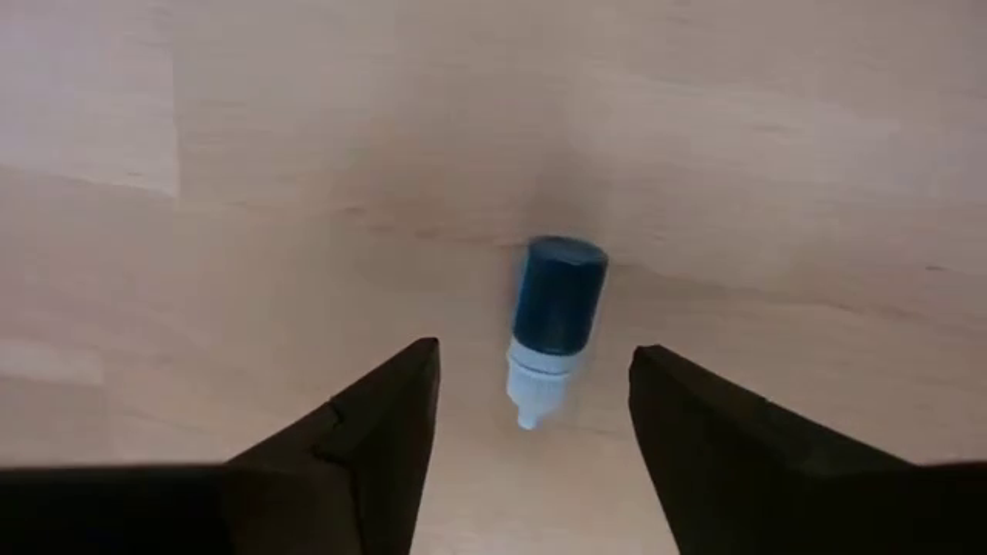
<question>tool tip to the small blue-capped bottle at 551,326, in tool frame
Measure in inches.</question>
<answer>0.2 inches to the right, 0.1 inches up, 0.5 inches forward.</answer>
